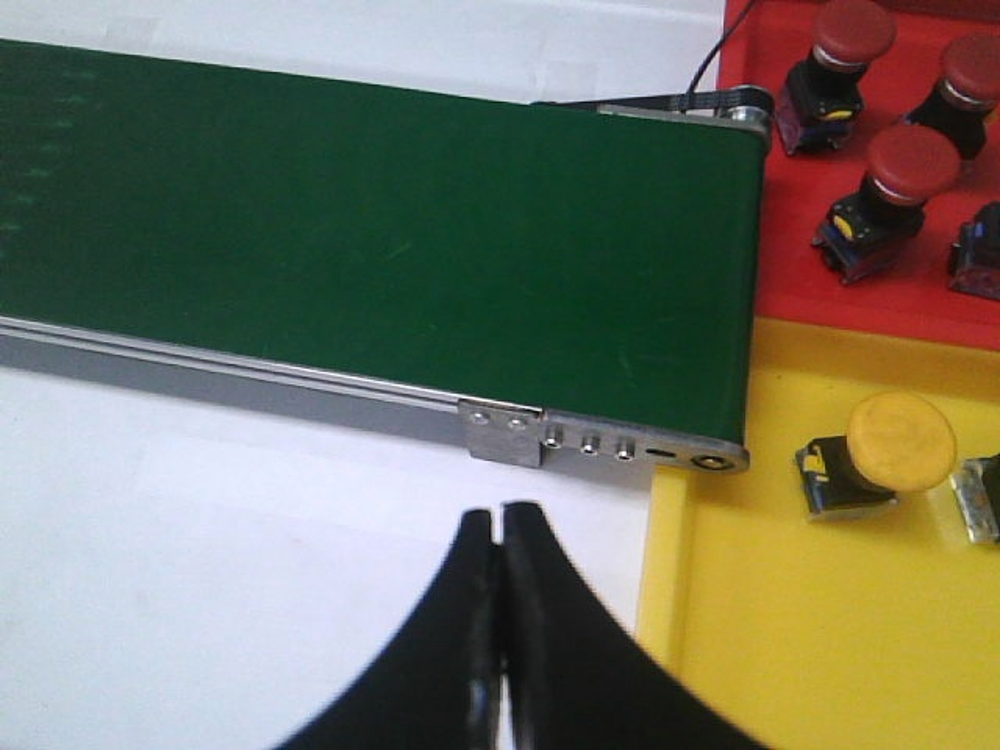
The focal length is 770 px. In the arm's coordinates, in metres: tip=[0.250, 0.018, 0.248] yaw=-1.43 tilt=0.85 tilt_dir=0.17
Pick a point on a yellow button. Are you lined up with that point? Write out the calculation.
Yellow button: at (900, 441)
Spot straight below the gripper: (531, 697)
Error right in the picture ≈ 0.137 m
Error up in the picture ≈ 0.078 m
Picture right, in the arm's axes = (cos(yaw), sin(yaw)) = (cos(-1.43), sin(-1.43)) = (0.140, -0.990)
Picture up, in the arm's axes = (-sin(yaw), cos(yaw)) = (0.990, 0.140)
Move = error right × picture right + error up × picture up = 0.137 × (0.140, -0.990) + 0.078 × (0.990, 0.140) = (0.096, -0.125) m
Target = tip + move = (0.250, 0.018) + (0.096, -0.125) = (0.346, -0.107) m
Length of the move = √(0.096² + (-0.125)²) = 0.158 m
Lined up (within 0.02 m)? 0.158 ≥ 0.02, so no
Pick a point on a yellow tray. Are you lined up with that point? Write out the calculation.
Yellow tray: at (828, 633)
Spot straight below the gripper: (531, 697)
Error right in the picture ≈ 0.126 m
Error up in the picture ≈ 0.024 m
Picture right, in the arm's axes = (cos(yaw), sin(yaw)) = (cos(-1.43), sin(-1.43)) = (0.140, -0.990)
Picture up, in the arm's axes = (-sin(yaw), cos(yaw)) = (0.990, 0.140)
Move = error right × picture right + error up × picture up = 0.126 × (0.140, -0.990) + 0.024 × (0.990, 0.140) = (0.041, -0.121) m
Target = tip + move = (0.250, 0.018) + (0.041, -0.121) = (0.291, -0.103) m
Length of the move = √(0.041² + (-0.121)²) = 0.128 m
Lined up (within 0.02 m)? 0.128 ≥ 0.02, so no
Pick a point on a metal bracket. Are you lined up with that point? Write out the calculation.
Metal bracket: at (502, 430)
Spot straight below the gripper: (531, 697)
Error right in the picture ≈ -0.008 m
Error up in the picture ≈ 0.098 m
Picture right, in the arm's axes = (cos(yaw), sin(yaw)) = (cos(-1.43), sin(-1.43)) = (0.140, -0.990)
Picture up, in the arm's axes = (-sin(yaw), cos(yaw)) = (0.990, 0.140)
Move = error right × picture right + error up × picture up = -0.008 × (0.140, -0.990) + 0.098 × (0.990, 0.140) = (0.096, 0.022) m
Target = tip + move = (0.250, 0.018) + (0.096, 0.022) = (0.346, 0.040) m
Length of the move = √(0.096² + 0.022²) = 0.098 m
Lined up (within 0.02 m)? 0.098 ≥ 0.02, so no
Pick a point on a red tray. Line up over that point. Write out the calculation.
Red tray: at (908, 300)
Spot straight below the gripper: (531, 697)
Error right in the picture ≈ 0.193 m
Error up in the picture ≈ 0.179 m
Picture right, in the arm's axes = (cos(yaw), sin(yaw)) = (cos(-1.43), sin(-1.43)) = (0.140, -0.990)
Picture up, in the arm's axes = (-sin(yaw), cos(yaw)) = (0.990, 0.140)
Move = error right × picture right + error up × picture up = 0.193 × (0.140, -0.990) + 0.179 × (0.990, 0.140) = (0.204, -0.166) m
Target = tip + move = (0.250, 0.018) + (0.204, -0.166) = (0.454, -0.148) m
Length of the move = √(0.204² + (-0.166)²) = 0.263 m
Already lined up (within 0.02 m)? 0.263 ≥ 0.02, so no
